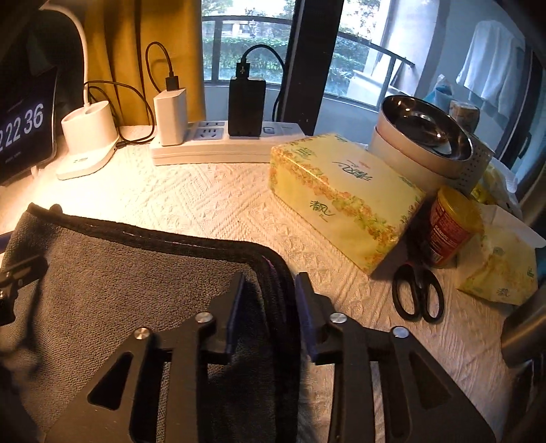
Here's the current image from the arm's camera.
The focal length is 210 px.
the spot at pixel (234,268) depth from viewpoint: 13.4 centimeters
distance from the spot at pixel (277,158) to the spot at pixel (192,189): 8.8 centimeters
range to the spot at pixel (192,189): 19.4 centimeters
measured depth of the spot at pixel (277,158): 16.7 centimeters
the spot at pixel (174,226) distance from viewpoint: 16.1 centimeters
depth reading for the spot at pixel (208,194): 19.2 centimeters
